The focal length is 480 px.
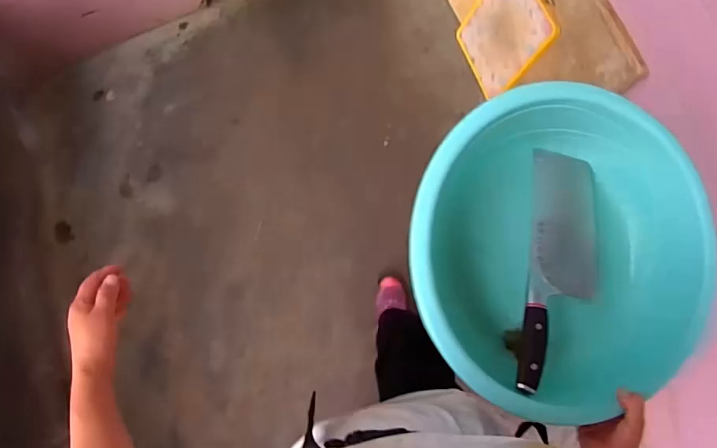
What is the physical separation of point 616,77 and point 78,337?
1157 millimetres

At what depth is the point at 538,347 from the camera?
0.496 m

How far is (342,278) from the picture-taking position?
53.85 inches

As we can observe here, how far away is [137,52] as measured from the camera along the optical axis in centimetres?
154.0

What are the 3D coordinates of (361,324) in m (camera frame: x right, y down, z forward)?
(0.009, 0.281, 1.322)

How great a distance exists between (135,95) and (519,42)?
1.258m

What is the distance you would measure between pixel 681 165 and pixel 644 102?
1.581 meters

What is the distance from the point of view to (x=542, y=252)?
0.543 metres

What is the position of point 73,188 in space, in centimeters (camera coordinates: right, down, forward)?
(-98.9, -14.2, 146.5)

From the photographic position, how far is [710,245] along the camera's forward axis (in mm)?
475

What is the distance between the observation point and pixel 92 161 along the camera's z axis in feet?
4.878

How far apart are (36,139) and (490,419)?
172.3 cm

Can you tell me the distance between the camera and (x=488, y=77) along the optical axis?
145.6cm

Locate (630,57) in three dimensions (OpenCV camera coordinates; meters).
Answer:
(0.618, -0.387, 0.921)

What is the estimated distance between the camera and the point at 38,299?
1259 mm

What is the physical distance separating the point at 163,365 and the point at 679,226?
53.60 inches

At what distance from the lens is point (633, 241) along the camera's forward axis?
592mm
